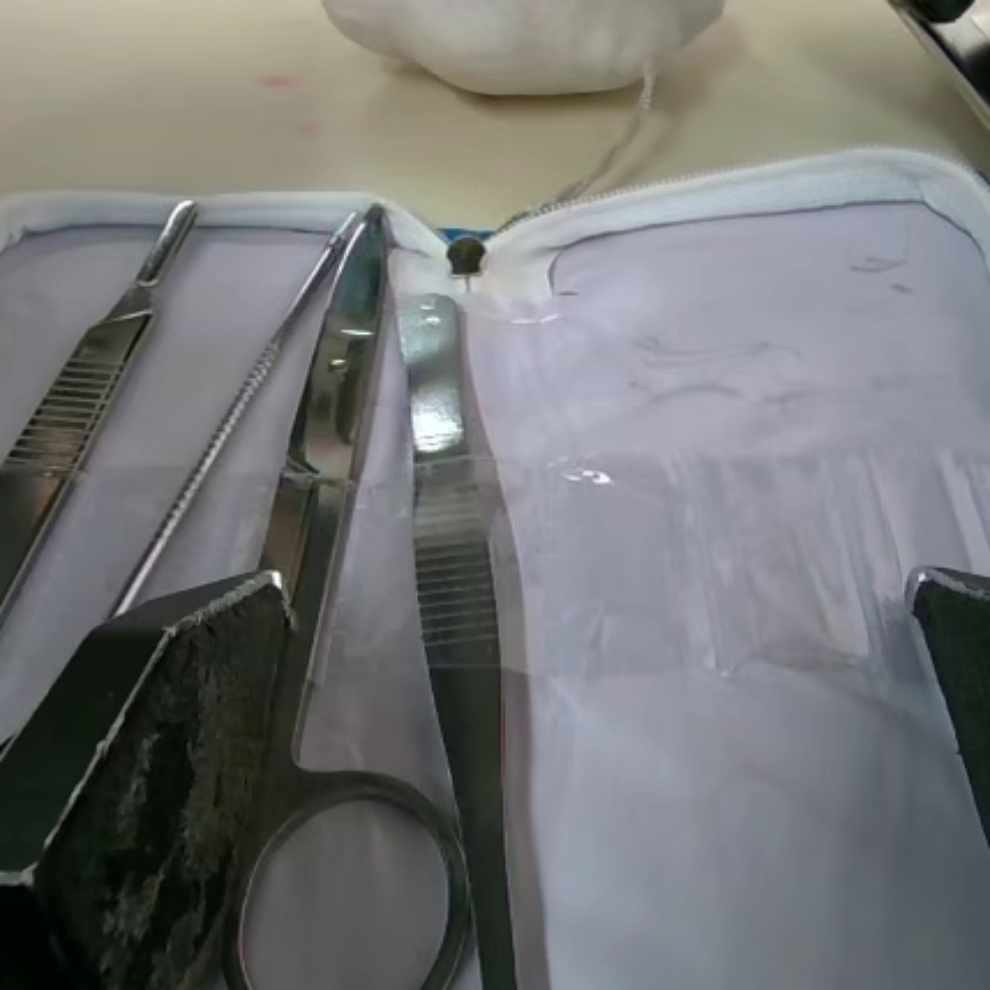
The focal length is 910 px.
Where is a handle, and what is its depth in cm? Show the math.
Pixel: (324, 790)
Opposite edges: (250, 873), (453, 974)
Apparent size = √((453 − 250)² + (974 − 873)²) = 227 px
Real size ≈ 2.3 cm
Distance = focal length × real size ÷ apparent size = 910 × 2.3 ÷ 227 = 9.2 cm
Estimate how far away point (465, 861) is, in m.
0.089
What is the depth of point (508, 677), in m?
0.101
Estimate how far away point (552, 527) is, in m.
0.113
